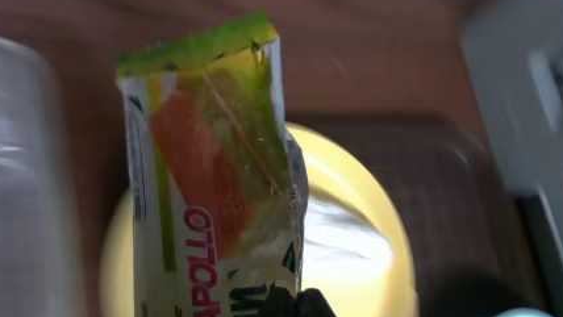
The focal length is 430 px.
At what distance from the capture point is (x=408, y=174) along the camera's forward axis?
0.331m

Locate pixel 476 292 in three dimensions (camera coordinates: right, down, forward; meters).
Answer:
(0.148, 0.102, 0.320)

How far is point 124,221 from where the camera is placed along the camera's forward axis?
0.766 ft

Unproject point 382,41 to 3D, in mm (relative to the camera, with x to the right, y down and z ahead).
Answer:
(86, -100, 364)

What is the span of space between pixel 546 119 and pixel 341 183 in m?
0.174

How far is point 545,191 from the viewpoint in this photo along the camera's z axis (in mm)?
327

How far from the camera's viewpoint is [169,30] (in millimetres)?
299

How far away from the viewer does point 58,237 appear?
0.758 ft

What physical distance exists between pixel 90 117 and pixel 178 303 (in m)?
0.189

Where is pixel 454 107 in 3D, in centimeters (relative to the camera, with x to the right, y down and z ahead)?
(15.1, -4.5, 36.9)

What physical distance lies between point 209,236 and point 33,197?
0.171 m

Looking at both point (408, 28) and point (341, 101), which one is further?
point (408, 28)

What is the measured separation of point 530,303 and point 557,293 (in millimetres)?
21

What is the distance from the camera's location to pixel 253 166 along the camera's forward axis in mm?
110

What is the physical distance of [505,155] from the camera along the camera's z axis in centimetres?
35.8

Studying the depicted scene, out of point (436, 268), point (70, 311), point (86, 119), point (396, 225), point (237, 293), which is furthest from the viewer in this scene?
point (436, 268)

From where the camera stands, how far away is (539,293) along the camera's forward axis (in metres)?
0.339

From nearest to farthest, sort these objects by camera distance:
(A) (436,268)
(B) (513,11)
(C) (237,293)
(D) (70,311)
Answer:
(C) (237,293), (D) (70,311), (A) (436,268), (B) (513,11)

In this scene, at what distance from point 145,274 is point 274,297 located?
0.149 feet

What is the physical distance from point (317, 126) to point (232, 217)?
21.1cm

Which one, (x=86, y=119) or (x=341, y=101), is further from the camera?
(x=341, y=101)

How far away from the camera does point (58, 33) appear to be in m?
0.272

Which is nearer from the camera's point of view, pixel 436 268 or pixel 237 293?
pixel 237 293
